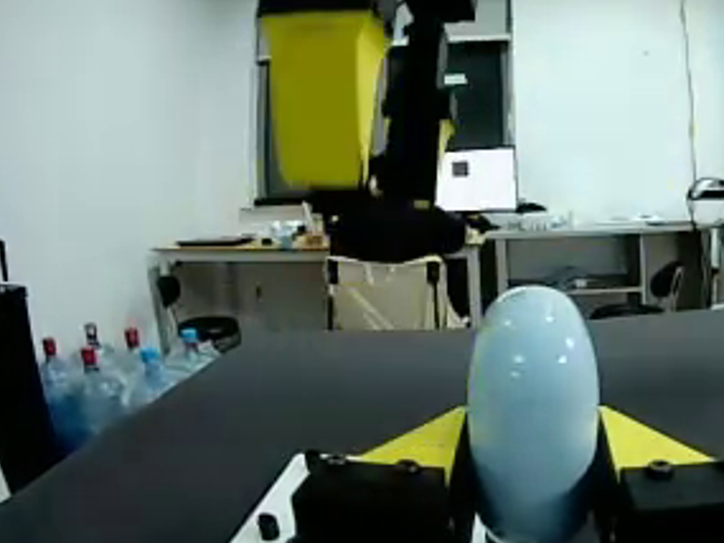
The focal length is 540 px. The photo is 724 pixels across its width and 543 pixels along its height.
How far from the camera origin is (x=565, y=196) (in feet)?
8.780

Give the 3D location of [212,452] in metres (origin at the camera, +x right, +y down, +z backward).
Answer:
(-0.122, 0.137, -0.386)

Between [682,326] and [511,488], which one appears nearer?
[511,488]

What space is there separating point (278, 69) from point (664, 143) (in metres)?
2.954

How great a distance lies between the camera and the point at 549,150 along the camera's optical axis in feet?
8.825

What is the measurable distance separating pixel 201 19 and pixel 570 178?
7.789 ft

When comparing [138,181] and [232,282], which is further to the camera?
[232,282]

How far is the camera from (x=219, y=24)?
10.118 ft

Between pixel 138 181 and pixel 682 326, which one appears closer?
pixel 682 326

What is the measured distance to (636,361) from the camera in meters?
0.484

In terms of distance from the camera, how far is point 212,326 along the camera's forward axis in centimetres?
241.5

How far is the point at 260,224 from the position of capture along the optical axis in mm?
3170

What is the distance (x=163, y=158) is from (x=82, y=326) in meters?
1.015

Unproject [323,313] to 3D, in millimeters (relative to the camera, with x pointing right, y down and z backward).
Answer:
(-214, 228, -2931)

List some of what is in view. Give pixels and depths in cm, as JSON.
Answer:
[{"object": "case", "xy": [532, 407], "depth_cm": 8.2}]

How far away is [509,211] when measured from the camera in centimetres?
249.1

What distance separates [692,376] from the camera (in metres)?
0.415

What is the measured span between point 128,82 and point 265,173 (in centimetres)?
111.2
